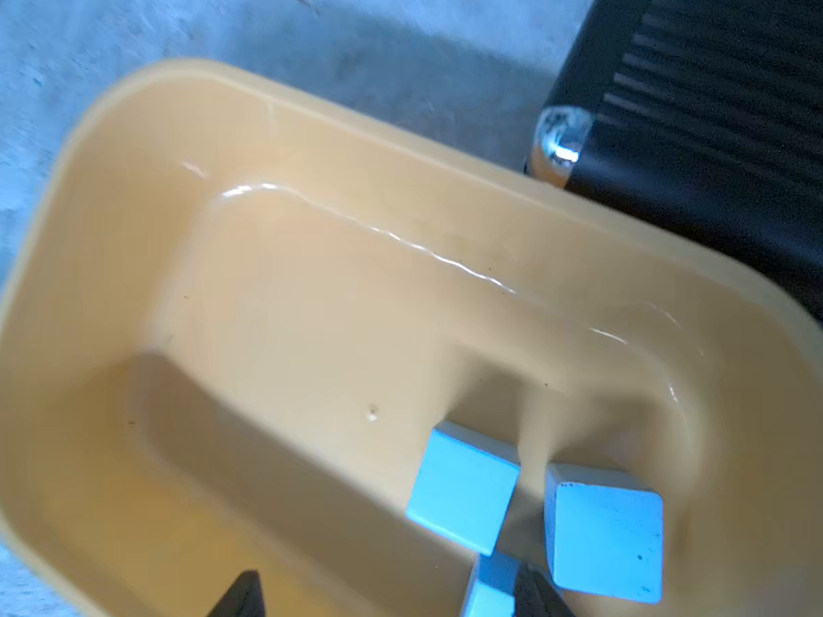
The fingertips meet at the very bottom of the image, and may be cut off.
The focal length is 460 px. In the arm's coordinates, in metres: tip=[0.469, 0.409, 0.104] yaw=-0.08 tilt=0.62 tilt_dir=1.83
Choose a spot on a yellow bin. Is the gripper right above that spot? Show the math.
Yellow bin: at (30, 284)
Spot straight below the gripper: (422, 520)
Error right in the picture ≈ -0.135 m
Error up in the picture ≈ 0.073 m
Picture right, in the arm's axes = (cos(yaw), sin(yaw)) = (cos(-0.08), sin(-0.08)) = (0.997, -0.080)
Picture up, in the arm's axes = (-sin(yaw), cos(yaw)) = (0.080, 0.997)
Move = error right × picture right + error up × picture up = -0.135 × (0.997, -0.080) + 0.073 × (0.080, 0.997) = (-0.129, 0.084) m
Goal = tip + move = (0.469, 0.409) + (-0.129, 0.084) = (0.340, 0.493) m
Length of the move = √((-0.129)² + 0.084²) = 0.154 m
Lined up (within 0.02 m)? 0.154 ≥ 0.02, so no
